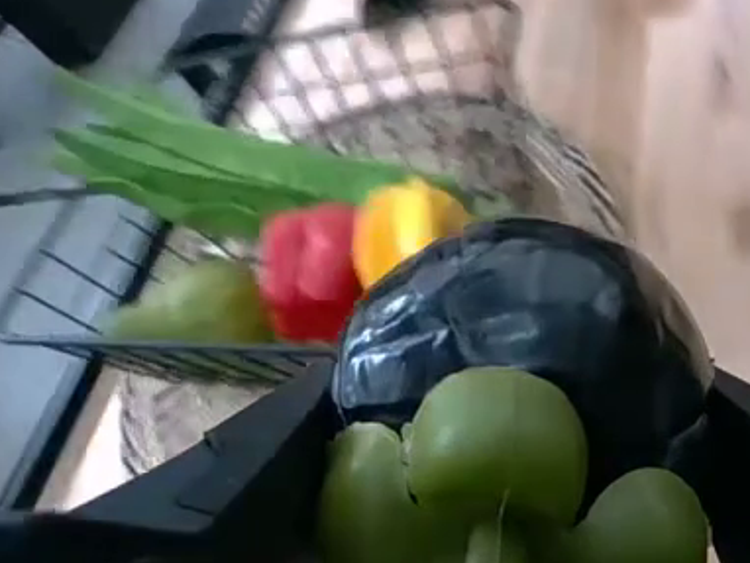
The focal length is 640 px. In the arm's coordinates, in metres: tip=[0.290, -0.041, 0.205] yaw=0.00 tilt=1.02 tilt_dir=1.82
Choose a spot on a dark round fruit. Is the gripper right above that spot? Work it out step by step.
Dark round fruit: pixel (521, 348)
Where the gripper would land: (526, 392)
Gap right in the image ≈ 0.009 m
Gap up in the image ≈ -0.009 m (as if seen from straight overhead; perspective puts the point's pixel above the landing spot)
Image right, in the arm's axes = (cos(yaw), sin(yaw)) = (cos(0.00), sin(0.00)) = (1.000, 0.000)
Image up, in the arm's axes = (-sin(yaw), cos(yaw)) = (0.000, 1.000)
Move = gap right × image right + gap up × image up = 0.009 × (1.000, 0.000) + (-0.009) × (0.000, 1.000) = (0.009, -0.009) m
Target = tip + move = (0.290, -0.041) + (0.009, -0.009) = (0.299, -0.050) m
Distance to move = √(0.009² + (-0.009)²) = 0.013 m
Lined up (within 0.02 m)? 0.013 < 0.02, so yes
